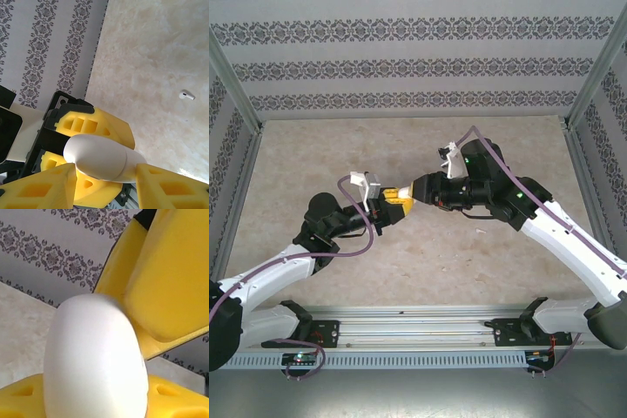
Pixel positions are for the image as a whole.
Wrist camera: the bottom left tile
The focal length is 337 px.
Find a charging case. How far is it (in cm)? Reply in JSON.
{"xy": [95, 376], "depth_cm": 6.1}
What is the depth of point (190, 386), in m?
0.62
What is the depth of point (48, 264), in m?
0.79
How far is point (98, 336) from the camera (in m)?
0.07
